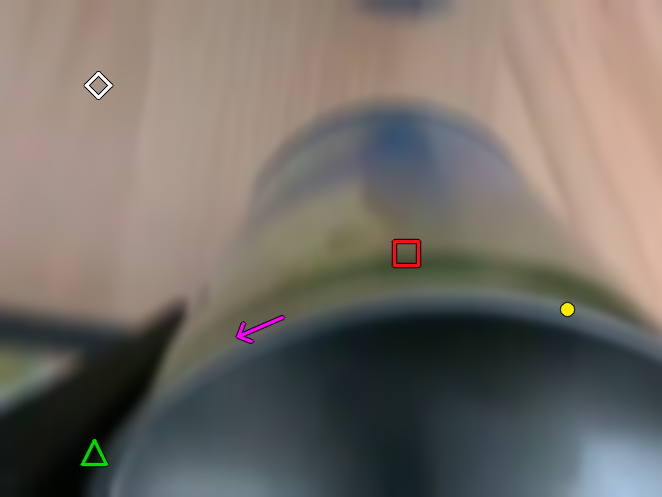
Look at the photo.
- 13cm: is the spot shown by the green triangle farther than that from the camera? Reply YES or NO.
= NO
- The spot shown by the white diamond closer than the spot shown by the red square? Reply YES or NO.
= NO
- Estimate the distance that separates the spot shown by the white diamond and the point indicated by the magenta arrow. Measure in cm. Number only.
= 18
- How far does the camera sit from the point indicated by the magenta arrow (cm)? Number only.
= 7
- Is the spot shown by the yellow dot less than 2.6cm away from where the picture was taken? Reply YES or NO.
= NO
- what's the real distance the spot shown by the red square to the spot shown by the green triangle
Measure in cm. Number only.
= 4
